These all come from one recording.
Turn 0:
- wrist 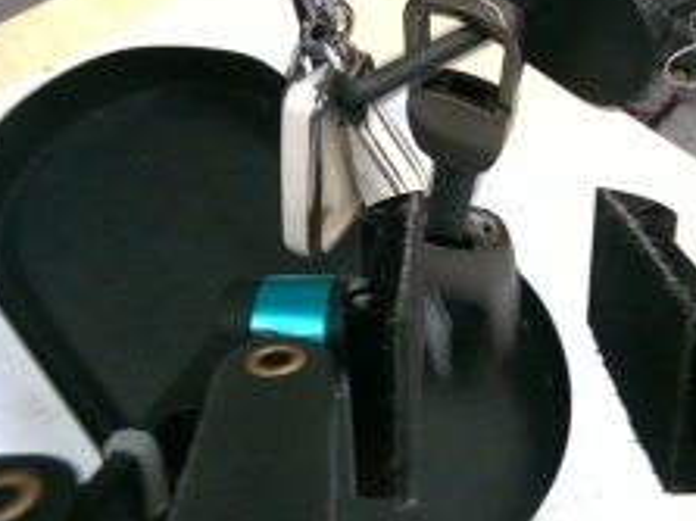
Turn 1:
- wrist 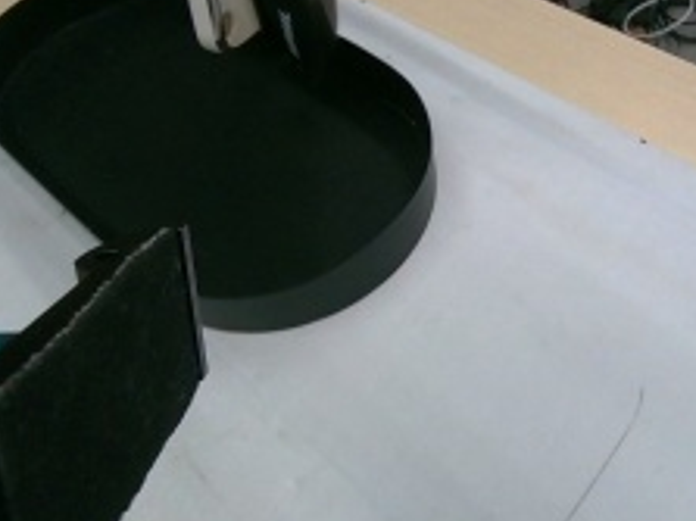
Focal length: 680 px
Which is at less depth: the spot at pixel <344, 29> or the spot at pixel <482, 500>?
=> The spot at pixel <482, 500>
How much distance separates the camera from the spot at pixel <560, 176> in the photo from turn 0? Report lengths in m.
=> About 0.337 m
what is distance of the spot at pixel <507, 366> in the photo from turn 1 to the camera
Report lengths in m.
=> About 0.262 m
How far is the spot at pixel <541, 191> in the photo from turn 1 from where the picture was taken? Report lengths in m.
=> About 0.306 m
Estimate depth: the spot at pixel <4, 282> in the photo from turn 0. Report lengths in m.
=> About 0.316 m
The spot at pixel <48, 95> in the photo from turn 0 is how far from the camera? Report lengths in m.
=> About 0.349 m
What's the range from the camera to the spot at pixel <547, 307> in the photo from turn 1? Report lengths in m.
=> About 0.273 m
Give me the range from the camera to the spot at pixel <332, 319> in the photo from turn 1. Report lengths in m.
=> About 0.291 m
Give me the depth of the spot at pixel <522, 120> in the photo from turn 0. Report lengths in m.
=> About 0.361 m
